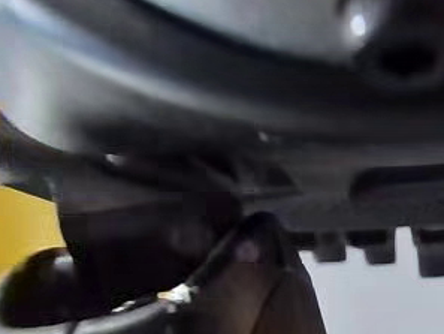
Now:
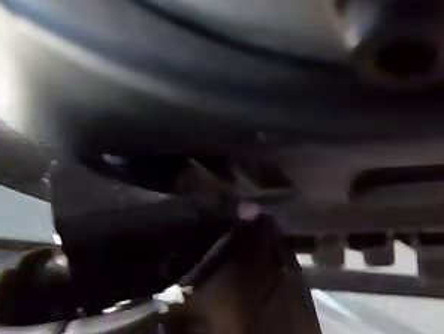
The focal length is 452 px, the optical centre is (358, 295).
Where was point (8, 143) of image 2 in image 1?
on the gripper
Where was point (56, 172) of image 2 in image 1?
on the gripper
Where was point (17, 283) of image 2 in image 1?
on the gripper
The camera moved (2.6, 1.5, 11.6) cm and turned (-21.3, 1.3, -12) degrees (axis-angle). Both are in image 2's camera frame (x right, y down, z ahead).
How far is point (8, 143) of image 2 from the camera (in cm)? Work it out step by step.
In image 1: it moves with the camera, so can't triangulate
Depth by eye ≈ 6.8 cm
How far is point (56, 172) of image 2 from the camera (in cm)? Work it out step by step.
In image 1: it moves with the camera, so can't triangulate
Depth by eye ≈ 6.3 cm
